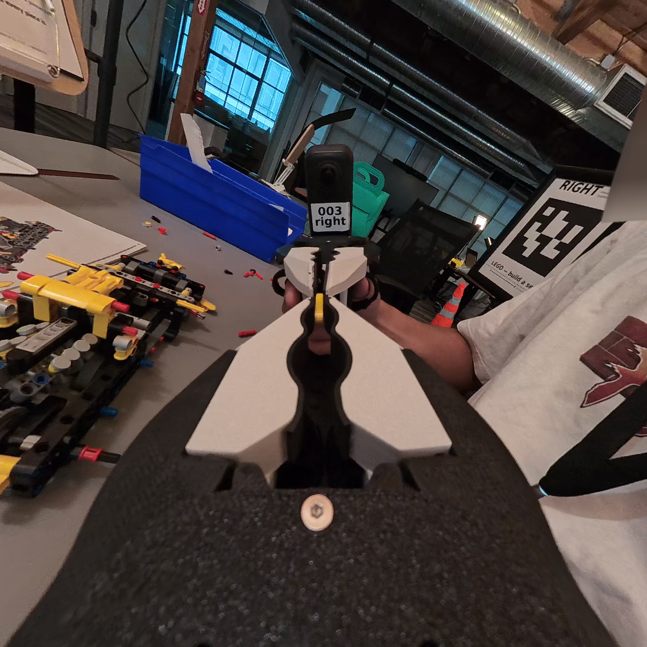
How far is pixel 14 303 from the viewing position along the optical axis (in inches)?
6.40

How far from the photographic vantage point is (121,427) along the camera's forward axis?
0.173m

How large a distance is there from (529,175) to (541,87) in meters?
2.410

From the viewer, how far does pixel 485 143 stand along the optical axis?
15.702 ft

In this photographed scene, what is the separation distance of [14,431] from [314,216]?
261 mm

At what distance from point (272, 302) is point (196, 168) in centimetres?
27.7

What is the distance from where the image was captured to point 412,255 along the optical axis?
1.301 m

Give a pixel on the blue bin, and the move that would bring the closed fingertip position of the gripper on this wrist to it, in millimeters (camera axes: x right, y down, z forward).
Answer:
[217, 206], offset (-191, -196, 336)

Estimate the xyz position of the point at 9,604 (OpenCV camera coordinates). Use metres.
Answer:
(-0.121, 0.108, 0.104)

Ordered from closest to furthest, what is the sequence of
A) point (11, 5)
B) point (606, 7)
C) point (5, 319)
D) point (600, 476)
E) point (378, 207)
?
point (5, 319) → point (600, 476) → point (11, 5) → point (378, 207) → point (606, 7)

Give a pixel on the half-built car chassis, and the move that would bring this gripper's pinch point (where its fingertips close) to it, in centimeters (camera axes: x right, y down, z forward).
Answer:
(87,336), offset (-14.7, 2.2, 1.7)

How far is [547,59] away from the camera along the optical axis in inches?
103.09

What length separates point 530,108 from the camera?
3818mm

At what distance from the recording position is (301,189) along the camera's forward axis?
2631 mm

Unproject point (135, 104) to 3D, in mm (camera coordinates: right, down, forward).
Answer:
(-2997, -3492, 4330)

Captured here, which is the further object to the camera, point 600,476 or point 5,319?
point 600,476

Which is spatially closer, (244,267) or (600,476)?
(600,476)

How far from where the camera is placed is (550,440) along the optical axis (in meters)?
0.222

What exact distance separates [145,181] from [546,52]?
3994mm
